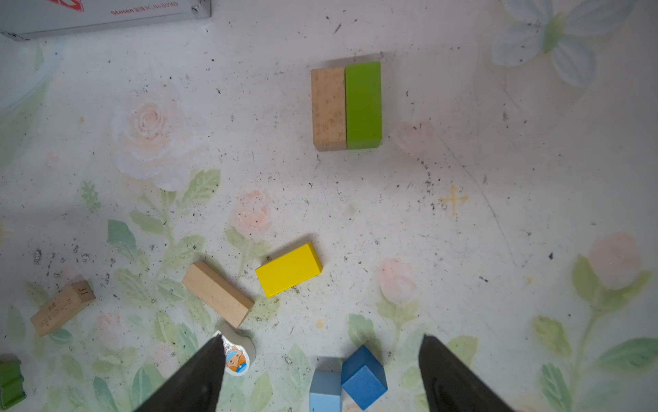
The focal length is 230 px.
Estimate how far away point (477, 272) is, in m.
0.21
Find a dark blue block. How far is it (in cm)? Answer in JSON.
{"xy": [362, 375], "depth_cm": 20.4}
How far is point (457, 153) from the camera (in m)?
0.21
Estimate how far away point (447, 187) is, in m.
0.22
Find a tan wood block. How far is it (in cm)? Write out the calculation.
Position in the image: (327, 79)
Endpoints: (312, 109), (345, 108)
Size in pixels = sqrt((345 - 312)^2 + (109 - 108)^2) = 33 px
Physical size: about 2.9 cm
Distance from the camera = focal length * physical size / size in pixels = 230 * 2.9 / 33 = 20.2 cm
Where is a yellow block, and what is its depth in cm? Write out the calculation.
Position in the image: (298, 266)
Endpoints: (261, 283), (317, 257)
Size in pixels = sqrt((317 - 261)^2 + (283 - 257)^2) = 62 px
Physical size: about 6.2 cm
Distance from the camera = focal length * physical size / size in pixels = 230 * 6.2 / 62 = 23.0 cm
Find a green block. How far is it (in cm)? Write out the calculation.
Position in the image: (362, 75)
Endpoints: (345, 105), (381, 105)
Size in pixels = 381 - 345 = 36 px
Physical size: about 2.9 cm
Distance from the camera = focal length * physical size / size in pixels = 230 * 2.9 / 36 = 18.5 cm
